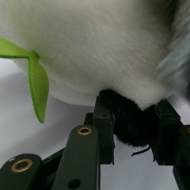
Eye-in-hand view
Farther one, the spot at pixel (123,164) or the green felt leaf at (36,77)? The spot at pixel (123,164)
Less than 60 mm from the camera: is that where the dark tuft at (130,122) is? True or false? False
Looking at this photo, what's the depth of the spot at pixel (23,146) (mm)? Roughly 142 mm
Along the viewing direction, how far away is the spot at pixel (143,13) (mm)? Roughly 64 mm
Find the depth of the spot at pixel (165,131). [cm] Roughly 7.3 cm
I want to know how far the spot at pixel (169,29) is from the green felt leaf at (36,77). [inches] Roughly 2.4 in
